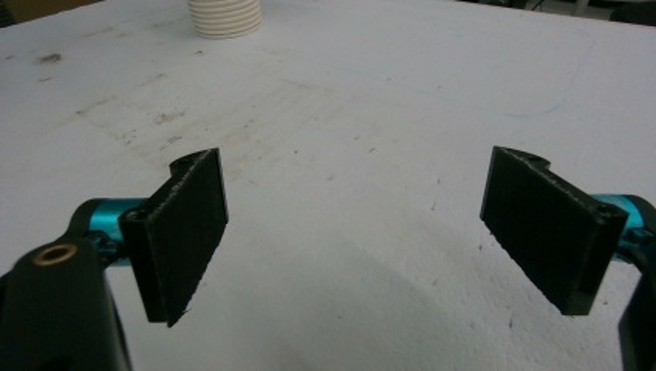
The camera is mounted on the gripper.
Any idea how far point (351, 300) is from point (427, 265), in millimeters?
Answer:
About 36 mm
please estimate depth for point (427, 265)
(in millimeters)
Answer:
About 141 mm
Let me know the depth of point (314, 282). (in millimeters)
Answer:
About 140 mm
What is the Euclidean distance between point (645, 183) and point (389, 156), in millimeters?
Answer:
About 126 mm
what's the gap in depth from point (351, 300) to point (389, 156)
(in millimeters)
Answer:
About 59 mm
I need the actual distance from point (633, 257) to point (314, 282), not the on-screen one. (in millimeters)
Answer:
About 102 mm
